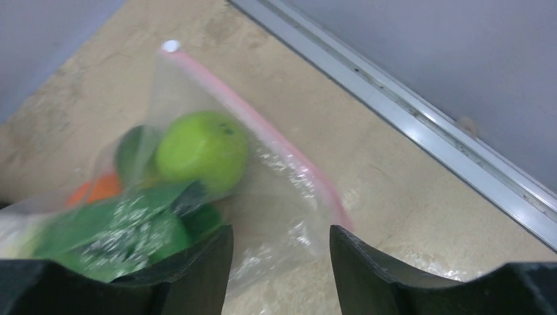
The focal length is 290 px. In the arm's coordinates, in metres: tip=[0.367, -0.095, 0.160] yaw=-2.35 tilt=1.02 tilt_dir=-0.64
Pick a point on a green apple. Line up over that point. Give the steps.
Green apple: at (201, 150)
Going straight down, the gripper lands at: (311, 234)
Gap right in the picture ≈ -0.072 m
Gap up in the picture ≈ 0.063 m
Picture right, in the arm's axes = (cos(yaw), sin(yaw)) = (cos(-2.35), sin(-2.35)) = (-0.703, -0.711)
Picture up, in the arm's axes = (-sin(yaw), cos(yaw)) = (0.711, -0.703)
Move = gap right × picture right + gap up × picture up = -0.072 × (-0.703, -0.711) + 0.063 × (0.711, -0.703) = (0.095, 0.007) m
Goal = tip + move = (0.367, -0.095) + (0.095, 0.007) = (0.462, -0.088) m
Distance to move = √(0.095² + 0.007²) = 0.095 m
Lined up already (within 0.02 m)? 0.095 ≥ 0.02, so no
